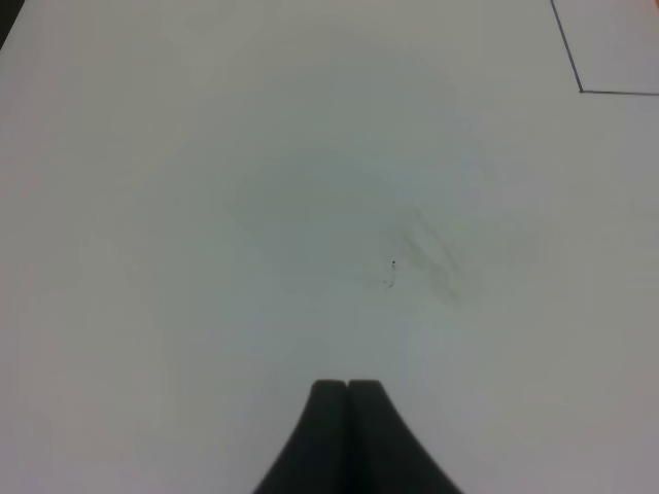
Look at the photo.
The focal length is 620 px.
I need to know which of the spot at (267, 359) and the spot at (509, 47) is farther from the camera.
Answer:
spot at (509, 47)
How long would a straight line from the spot at (524, 449) to the spot at (267, 359) be, in centimeters? Leave out the unit.
Answer:
15.3
Is it the case that the spot at (603, 61) is closer to the camera than the spot at (584, 221)? Return a boolean.
Answer:
false
